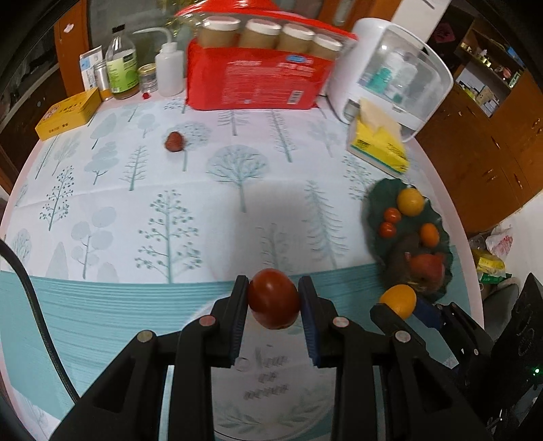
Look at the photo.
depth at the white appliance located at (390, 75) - 0.34 m
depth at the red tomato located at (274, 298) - 0.10 m
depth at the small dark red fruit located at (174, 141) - 0.28 m
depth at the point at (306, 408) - 0.18 m
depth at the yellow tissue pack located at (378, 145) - 0.35 m
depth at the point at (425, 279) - 0.23 m
